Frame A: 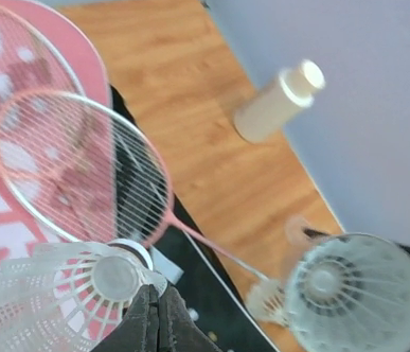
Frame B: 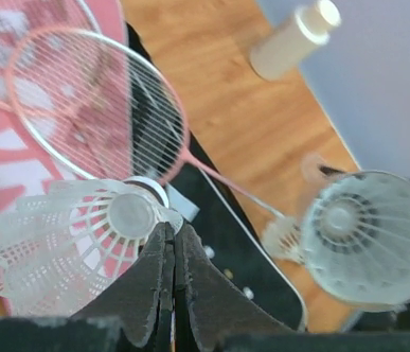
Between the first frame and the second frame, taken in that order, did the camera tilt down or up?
Down
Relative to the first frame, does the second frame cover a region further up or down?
Down
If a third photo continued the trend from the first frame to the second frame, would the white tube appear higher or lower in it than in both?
Higher
